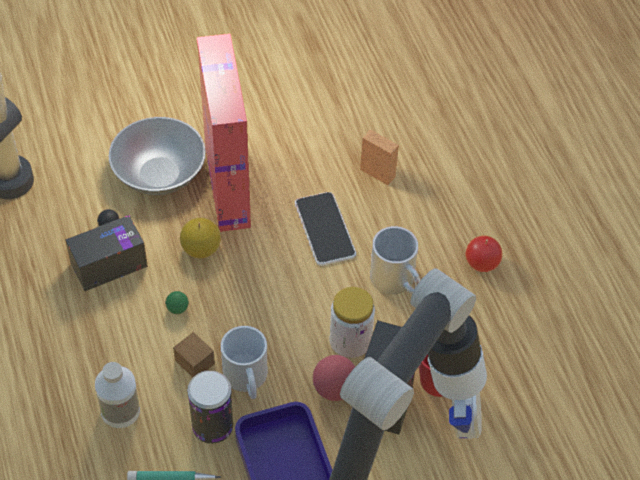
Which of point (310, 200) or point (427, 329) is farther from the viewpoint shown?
point (310, 200)

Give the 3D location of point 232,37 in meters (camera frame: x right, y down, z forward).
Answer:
(-0.175, -0.404, 2.598)

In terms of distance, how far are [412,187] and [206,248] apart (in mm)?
408

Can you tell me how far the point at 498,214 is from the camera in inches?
92.40

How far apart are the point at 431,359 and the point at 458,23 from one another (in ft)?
3.449

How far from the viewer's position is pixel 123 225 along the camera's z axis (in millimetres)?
2223

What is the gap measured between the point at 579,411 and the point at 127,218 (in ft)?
2.700

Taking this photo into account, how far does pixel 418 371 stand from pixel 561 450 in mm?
263

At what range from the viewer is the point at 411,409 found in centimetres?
210.6

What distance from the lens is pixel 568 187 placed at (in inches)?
94.00

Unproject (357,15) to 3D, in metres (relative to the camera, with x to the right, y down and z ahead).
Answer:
(0.076, -0.456, 2.643)

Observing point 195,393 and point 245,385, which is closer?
point 195,393

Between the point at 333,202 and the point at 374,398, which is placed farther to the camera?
the point at 333,202

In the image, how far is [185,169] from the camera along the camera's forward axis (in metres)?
2.384

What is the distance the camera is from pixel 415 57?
257.6 centimetres

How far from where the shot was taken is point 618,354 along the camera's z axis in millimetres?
2176

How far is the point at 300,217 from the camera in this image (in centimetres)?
232.4
